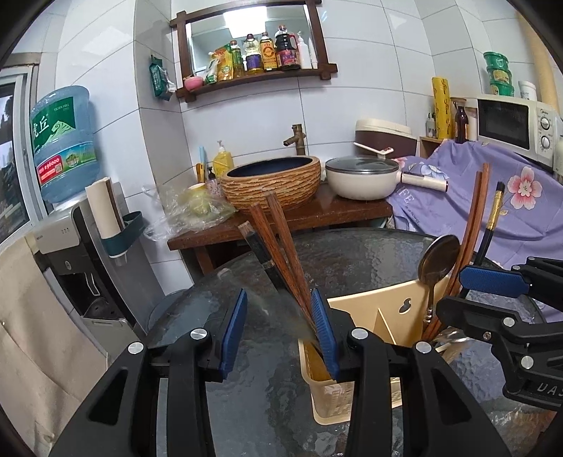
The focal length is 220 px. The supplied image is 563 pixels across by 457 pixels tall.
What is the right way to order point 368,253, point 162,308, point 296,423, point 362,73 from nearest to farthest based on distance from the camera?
point 296,423, point 368,253, point 162,308, point 362,73

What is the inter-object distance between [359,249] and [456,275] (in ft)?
1.17

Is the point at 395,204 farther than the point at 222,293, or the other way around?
the point at 395,204

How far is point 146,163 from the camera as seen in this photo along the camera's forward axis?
62.7cm

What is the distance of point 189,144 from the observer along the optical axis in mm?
978

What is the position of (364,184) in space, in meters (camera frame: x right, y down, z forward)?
(0.271, -0.145, 0.670)

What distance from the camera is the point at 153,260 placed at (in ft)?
2.60

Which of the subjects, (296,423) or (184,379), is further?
(296,423)

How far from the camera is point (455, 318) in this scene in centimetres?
8.3

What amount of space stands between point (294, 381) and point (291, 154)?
0.99 meters

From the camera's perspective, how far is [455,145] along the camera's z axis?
0.73 m

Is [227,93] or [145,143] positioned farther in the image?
[227,93]

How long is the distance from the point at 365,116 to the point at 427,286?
42.34 inches

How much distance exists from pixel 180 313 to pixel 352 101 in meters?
1.14

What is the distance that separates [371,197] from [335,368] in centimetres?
71.5

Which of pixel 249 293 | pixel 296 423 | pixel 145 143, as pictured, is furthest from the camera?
pixel 145 143

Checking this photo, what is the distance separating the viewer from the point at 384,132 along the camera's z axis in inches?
30.75

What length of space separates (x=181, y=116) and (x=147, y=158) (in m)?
0.43

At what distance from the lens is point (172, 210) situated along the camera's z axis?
695mm

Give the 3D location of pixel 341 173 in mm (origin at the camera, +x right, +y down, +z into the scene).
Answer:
(200, -184, 690)

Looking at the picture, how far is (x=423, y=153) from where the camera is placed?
1033mm

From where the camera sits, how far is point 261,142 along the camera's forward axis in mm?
1007

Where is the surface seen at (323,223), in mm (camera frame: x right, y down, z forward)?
(135, -16, 687)
